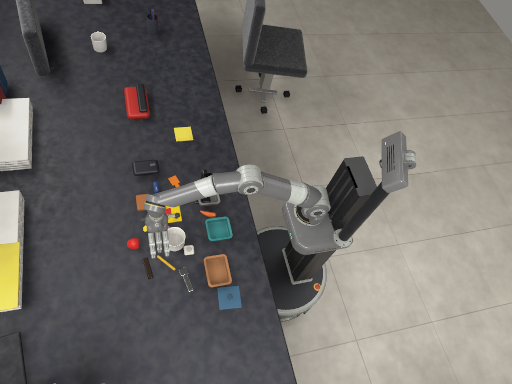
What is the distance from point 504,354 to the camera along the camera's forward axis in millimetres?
2890

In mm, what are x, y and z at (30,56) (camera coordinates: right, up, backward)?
(-1285, 772, -2353)

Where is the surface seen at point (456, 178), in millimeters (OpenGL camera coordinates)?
(1776, 120, -3657)

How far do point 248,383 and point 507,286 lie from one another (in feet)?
7.878

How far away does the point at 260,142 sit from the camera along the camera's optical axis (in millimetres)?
3463

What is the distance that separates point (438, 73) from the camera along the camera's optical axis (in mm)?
4377

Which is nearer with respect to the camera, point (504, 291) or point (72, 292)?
point (72, 292)

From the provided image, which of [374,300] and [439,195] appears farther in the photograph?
[439,195]

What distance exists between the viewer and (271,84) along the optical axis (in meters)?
3.839

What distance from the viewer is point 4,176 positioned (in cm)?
210.0

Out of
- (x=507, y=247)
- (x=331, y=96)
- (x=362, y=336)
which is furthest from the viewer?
(x=331, y=96)

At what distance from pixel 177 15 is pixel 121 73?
705mm

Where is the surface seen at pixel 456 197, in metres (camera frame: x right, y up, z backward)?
(1.722, -0.047, -3.545)

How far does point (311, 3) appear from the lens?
181.37 inches

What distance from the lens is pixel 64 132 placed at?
229.8 cm

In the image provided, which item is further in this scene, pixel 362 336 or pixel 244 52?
pixel 244 52

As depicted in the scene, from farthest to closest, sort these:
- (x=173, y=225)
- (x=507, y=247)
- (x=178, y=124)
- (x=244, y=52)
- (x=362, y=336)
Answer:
(x=507, y=247)
(x=244, y=52)
(x=362, y=336)
(x=178, y=124)
(x=173, y=225)

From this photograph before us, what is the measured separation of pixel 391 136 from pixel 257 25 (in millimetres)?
1723

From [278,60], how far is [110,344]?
7.639 feet

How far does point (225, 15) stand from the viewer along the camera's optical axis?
13.875 feet

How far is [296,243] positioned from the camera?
188.9 cm

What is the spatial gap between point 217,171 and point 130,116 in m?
0.603

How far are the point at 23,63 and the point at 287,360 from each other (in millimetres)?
2272
